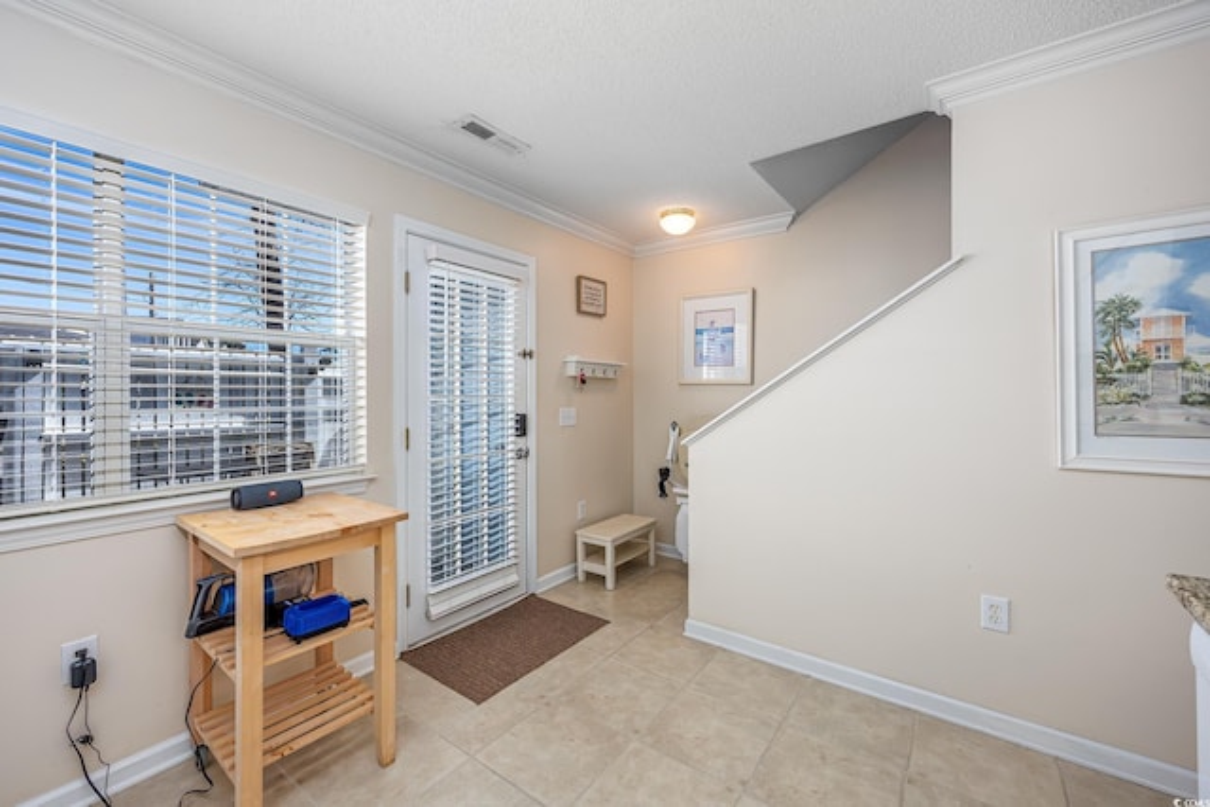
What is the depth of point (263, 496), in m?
1.871
